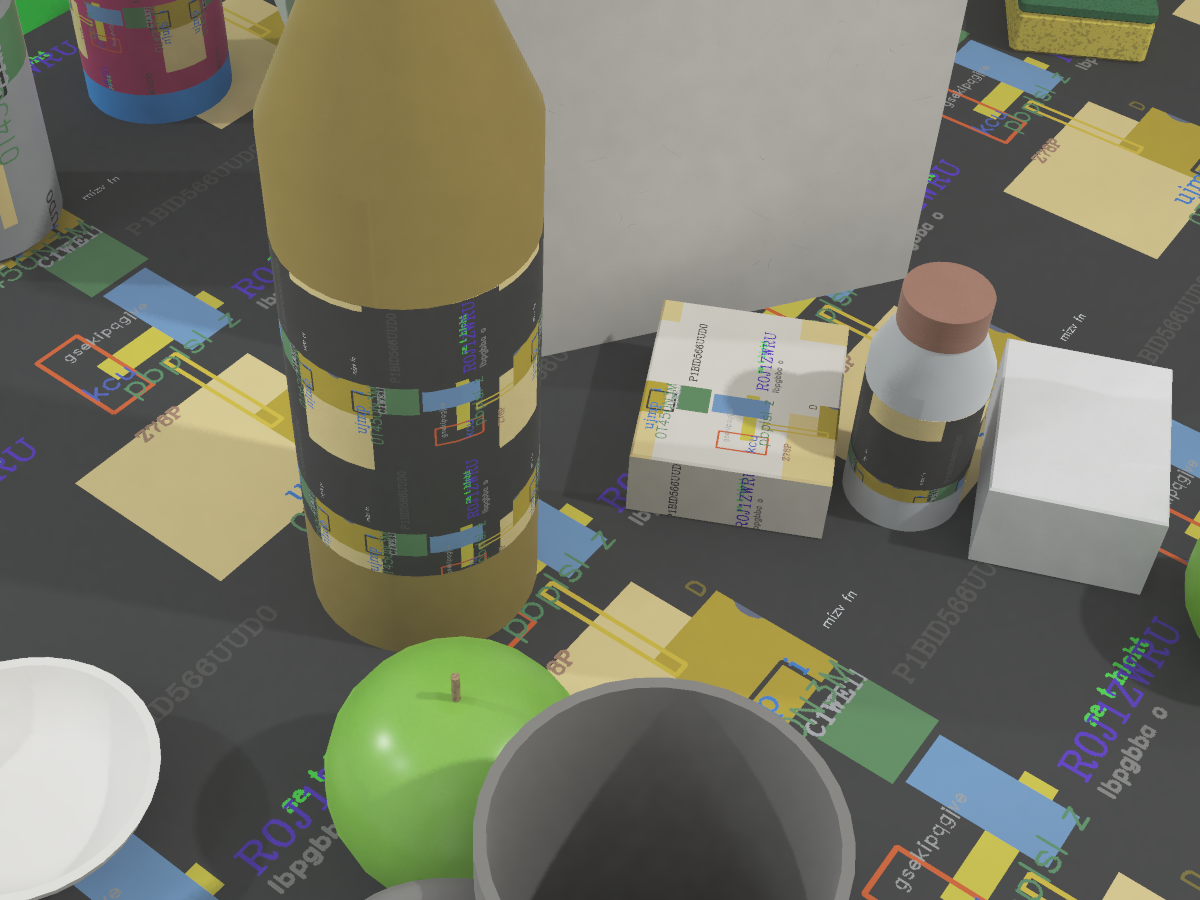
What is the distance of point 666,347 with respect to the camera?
0.620 metres

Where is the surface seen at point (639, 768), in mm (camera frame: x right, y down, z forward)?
(10, 82, 442)

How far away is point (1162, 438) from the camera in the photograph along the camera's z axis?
585mm

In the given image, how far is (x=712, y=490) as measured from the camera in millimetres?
588

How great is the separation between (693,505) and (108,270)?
10.19 inches

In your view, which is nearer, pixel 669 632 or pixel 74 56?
pixel 669 632

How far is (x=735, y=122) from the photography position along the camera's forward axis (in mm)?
605

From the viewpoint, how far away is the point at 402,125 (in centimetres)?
41.5

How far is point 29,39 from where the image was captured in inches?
30.98

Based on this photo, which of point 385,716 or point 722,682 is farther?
point 722,682

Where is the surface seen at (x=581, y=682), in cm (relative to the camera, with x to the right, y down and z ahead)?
(-0.6, 7.5, 55.2)

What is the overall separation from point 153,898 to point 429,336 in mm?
184

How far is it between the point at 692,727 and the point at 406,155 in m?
0.158

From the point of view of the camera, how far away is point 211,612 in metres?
0.565

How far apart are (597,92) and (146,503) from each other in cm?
21.1

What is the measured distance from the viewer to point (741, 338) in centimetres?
62.4

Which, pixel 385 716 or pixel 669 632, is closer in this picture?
pixel 385 716

